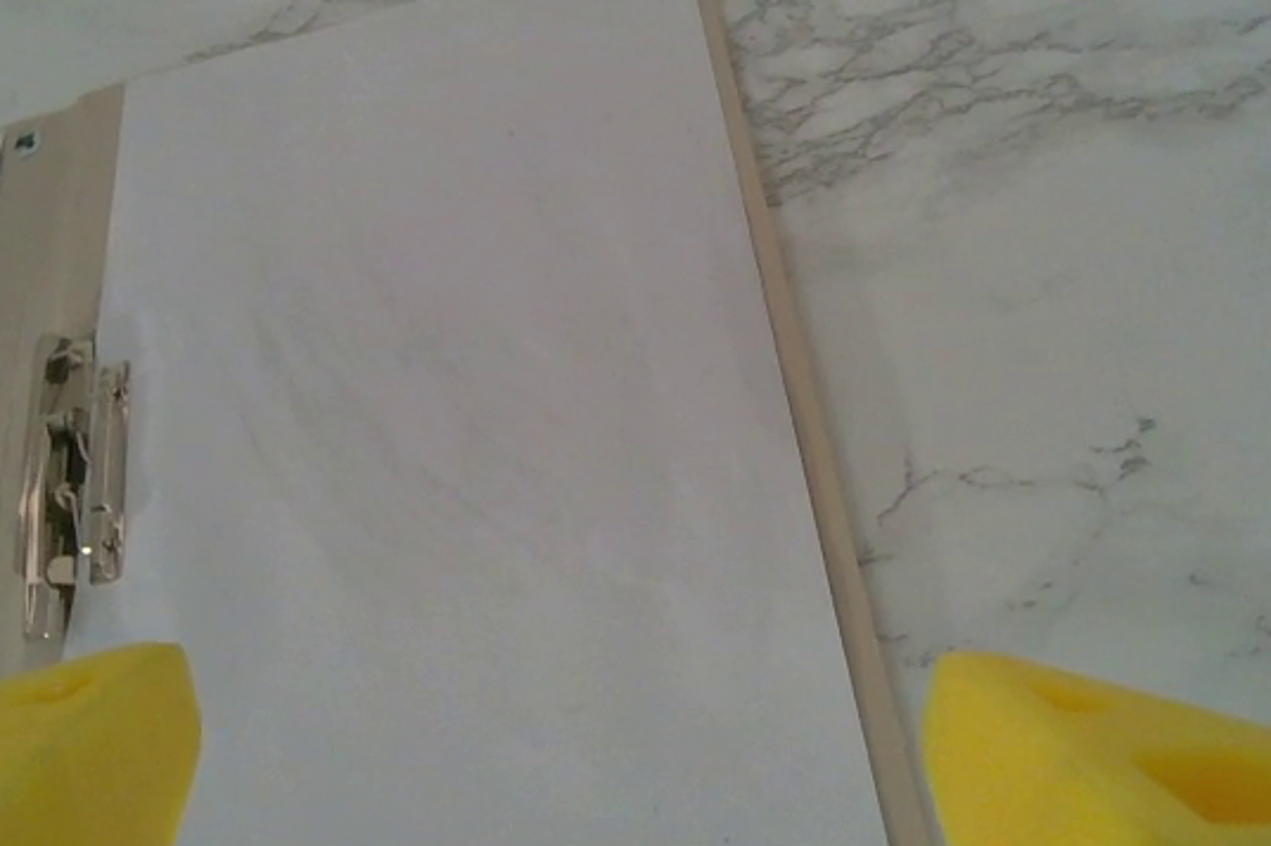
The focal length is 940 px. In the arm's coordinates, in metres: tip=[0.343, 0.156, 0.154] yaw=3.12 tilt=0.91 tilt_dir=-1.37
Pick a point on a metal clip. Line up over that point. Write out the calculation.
Metal clip: at (77, 430)
Going straight down, the gripper lands at: (732, 744)
Offset right in the picture ≈ -0.199 m
Offset up in the picture ≈ 0.093 m
Picture right, in the arm's axes = (cos(yaw), sin(yaw)) = (cos(3.12), sin(3.12)) = (-1.000, 0.022)
Picture up, in the arm's axes = (-sin(yaw), cos(yaw)) = (-0.022, -1.000)
Move = offset right × picture right + offset up × picture up = -0.199 × (-1.000, 0.022) + 0.093 × (-0.022, -1.000) = (0.197, -0.097) m
New position = tip + move = (0.343, 0.156) + (0.197, -0.097) = (0.540, 0.059) m
Length of the move = √(0.197² + (-0.097)²) = 0.220 m
Lined up already (within 0.02 m)? 0.220 ≥ 0.02, so no
